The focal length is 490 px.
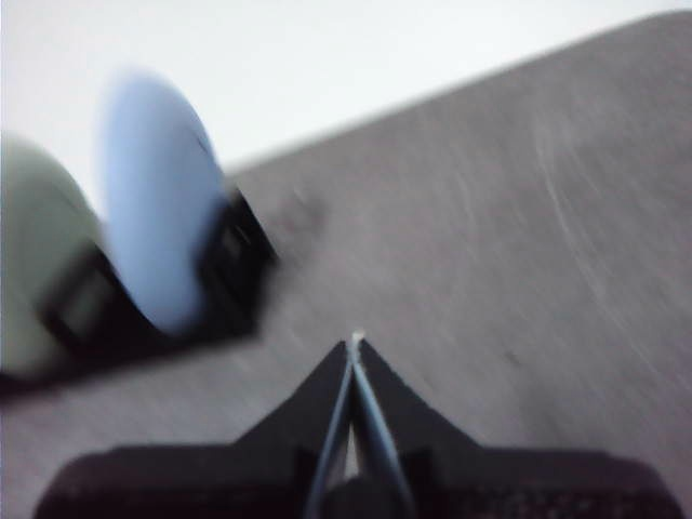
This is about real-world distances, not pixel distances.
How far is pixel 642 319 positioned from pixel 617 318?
13mm

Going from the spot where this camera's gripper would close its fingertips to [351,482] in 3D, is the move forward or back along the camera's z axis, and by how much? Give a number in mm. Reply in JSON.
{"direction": "back", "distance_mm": 41}

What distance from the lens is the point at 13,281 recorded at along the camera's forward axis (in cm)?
38.4

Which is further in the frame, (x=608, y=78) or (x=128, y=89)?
(x=608, y=78)

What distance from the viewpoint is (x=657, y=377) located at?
0.827 ft

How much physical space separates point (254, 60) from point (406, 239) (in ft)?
1.328

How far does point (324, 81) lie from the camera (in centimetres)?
70.5

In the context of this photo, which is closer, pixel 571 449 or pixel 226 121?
pixel 571 449

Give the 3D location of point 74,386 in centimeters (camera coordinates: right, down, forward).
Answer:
(-25.2, 11.6, 44.1)

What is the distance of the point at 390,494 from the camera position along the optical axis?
0.262 feet

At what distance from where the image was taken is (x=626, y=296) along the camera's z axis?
11.82 inches

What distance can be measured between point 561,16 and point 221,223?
0.550 m

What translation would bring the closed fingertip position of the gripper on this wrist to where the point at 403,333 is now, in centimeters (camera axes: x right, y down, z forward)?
(3.5, 2.8, 21.1)

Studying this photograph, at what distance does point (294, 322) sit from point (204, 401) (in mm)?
90

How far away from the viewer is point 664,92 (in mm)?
487

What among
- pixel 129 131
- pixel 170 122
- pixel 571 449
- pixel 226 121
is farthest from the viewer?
pixel 226 121

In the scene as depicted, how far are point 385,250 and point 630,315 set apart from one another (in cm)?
20.6

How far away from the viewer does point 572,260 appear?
0.342 metres

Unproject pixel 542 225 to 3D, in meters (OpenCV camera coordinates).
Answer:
(0.148, -0.026, 0.385)

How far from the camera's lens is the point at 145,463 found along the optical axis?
0.180ft

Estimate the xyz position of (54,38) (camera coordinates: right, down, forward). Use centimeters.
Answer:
(-41.0, -30.1, 66.7)

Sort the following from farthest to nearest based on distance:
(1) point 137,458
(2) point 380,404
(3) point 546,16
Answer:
(3) point 546,16 > (2) point 380,404 > (1) point 137,458

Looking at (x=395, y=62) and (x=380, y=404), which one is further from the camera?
(x=395, y=62)

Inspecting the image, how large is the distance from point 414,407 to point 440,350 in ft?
0.769

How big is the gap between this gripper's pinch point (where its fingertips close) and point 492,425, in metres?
0.164

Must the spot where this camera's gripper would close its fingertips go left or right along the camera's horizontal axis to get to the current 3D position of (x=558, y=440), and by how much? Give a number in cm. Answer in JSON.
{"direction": "right", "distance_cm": 10.2}

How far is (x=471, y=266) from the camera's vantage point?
0.377 metres
